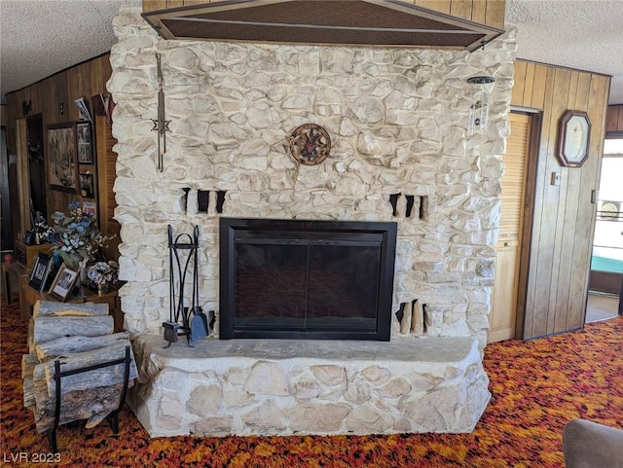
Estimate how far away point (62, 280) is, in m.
3.33
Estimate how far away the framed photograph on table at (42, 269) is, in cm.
367.0
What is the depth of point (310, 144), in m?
2.65
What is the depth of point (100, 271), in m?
3.29
